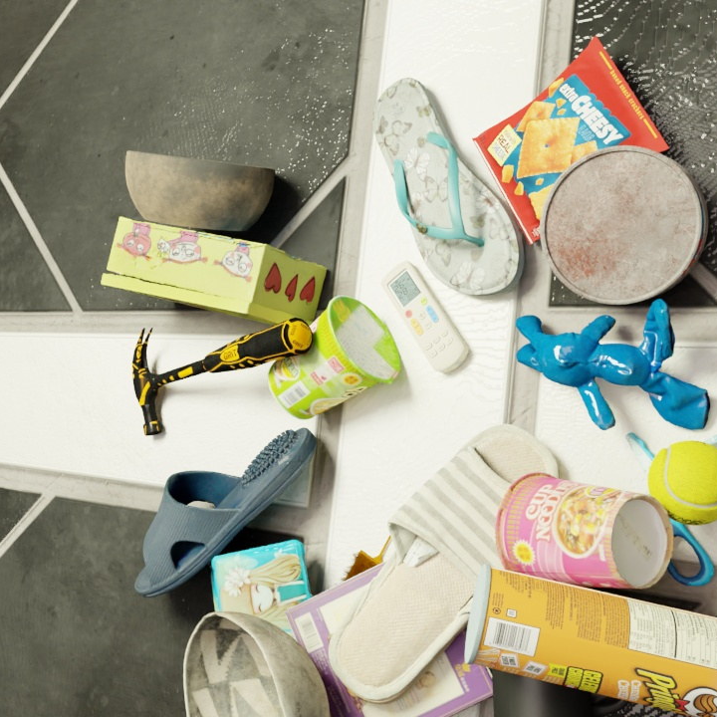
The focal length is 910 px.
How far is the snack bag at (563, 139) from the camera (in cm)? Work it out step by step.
Endpoints: (498, 186), (633, 91)
Actual size ≈ 15.0 cm
Apparent size = √((633 − 498)² + (186 − 91)²) = 165 px
Distance = focal length × actual size / apparent size = 910 × 15.0 / 165 = 82.7 cm
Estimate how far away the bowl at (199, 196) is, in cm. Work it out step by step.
Endpoints: (125, 182), (269, 200)
Actual size ≈ 16.0 cm
Apparent size = √((269 − 125)² + (200 − 182)²) = 145 px
Distance = focal length × actual size / apparent size = 910 × 16.0 / 145 = 100.4 cm
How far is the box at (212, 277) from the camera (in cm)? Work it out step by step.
Endpoints: (110, 247), (320, 295)
Actual size ≈ 23.5 cm
Apparent size = √((320 − 110)² + (295 − 247)²) = 215 px
Distance = focal length × actual size / apparent size = 910 × 23.5 / 215 = 99.5 cm
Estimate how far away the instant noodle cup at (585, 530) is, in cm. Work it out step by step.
Endpoints: (497, 517), (671, 551)
Actual size ≈ 14.0 cm
Apparent size = √((671 − 497)² + (551 − 517)²) = 177 px
Distance = focal length × actual size / apparent size = 910 × 14.0 / 177 = 72.0 cm
